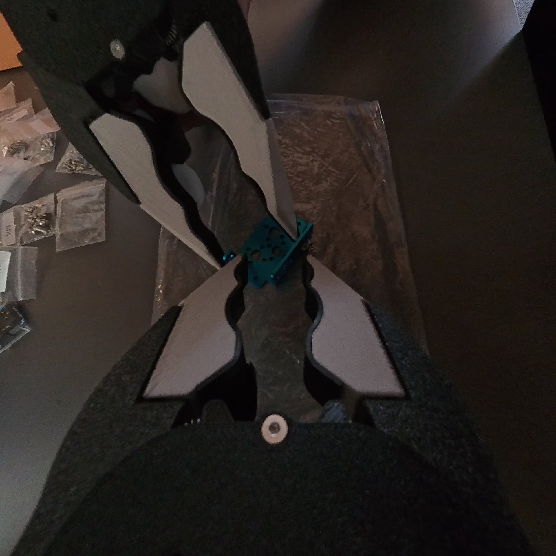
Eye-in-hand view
> distance camera the spot at pixel column 66, row 219
[m] Reply in plain English.
It's roughly 0.188 m from the lens.
> Report the depth difference of the spot at pixel column 232, row 307 with respect to the spot at pixel column 160, row 372. [m] Reply in plain English.
Roughly 0.029 m farther from the camera.
> I'd like to know how much farther the spot at pixel column 366, row 280 is than the spot at pixel column 118, row 87 from where the camera is. [m] Reply in plain English.
Estimated 0.044 m.
> Work out which of the spot at pixel column 279, row 33 and the spot at pixel column 515, row 309 is closer to the camera. Reply in plain English.
Going with the spot at pixel column 515, row 309.
